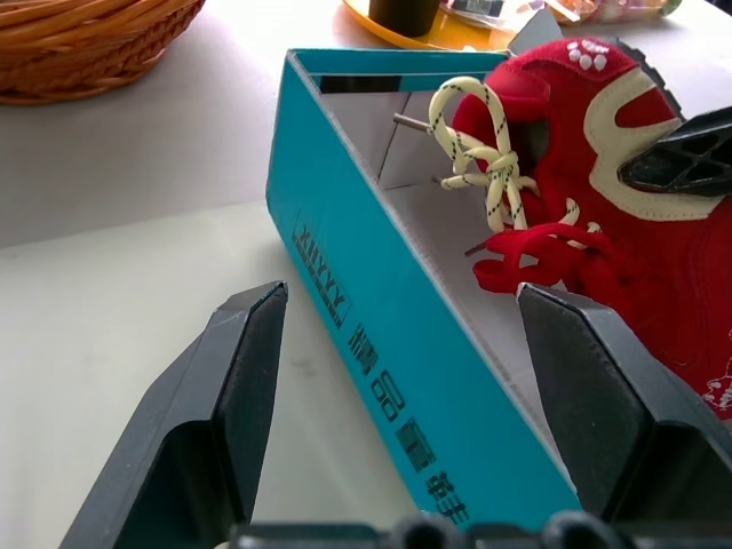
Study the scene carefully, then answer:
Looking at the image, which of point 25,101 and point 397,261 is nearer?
point 397,261

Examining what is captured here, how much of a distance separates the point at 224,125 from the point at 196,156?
0.034 meters

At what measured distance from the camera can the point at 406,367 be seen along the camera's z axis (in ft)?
0.509

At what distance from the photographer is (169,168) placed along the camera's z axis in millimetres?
266

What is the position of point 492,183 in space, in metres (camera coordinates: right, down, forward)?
(0.050, -0.037, 0.180)

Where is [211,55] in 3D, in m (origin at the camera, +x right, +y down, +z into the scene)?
(-0.116, -0.166, 0.337)

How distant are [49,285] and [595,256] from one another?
0.240 m

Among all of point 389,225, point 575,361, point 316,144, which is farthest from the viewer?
point 316,144

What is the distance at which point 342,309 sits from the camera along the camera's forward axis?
189 mm

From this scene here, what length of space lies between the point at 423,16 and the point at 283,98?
0.261 metres

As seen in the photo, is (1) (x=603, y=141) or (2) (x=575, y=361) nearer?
(2) (x=575, y=361)

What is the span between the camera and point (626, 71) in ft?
0.544

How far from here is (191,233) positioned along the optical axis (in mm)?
243

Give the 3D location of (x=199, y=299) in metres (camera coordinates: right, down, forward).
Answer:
(-0.081, 0.012, 0.221)

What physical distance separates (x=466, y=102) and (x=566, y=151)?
4.5 cm

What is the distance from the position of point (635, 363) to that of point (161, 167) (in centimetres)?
26.6

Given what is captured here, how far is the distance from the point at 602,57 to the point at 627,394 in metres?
0.151

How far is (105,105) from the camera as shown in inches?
11.14

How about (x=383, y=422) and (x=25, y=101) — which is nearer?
(x=383, y=422)

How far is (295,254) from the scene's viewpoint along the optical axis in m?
0.219

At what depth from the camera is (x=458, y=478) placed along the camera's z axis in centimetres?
14.4

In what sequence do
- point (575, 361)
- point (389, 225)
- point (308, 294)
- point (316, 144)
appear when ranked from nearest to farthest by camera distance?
point (575, 361) < point (389, 225) < point (316, 144) < point (308, 294)

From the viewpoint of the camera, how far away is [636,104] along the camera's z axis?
0.550 ft
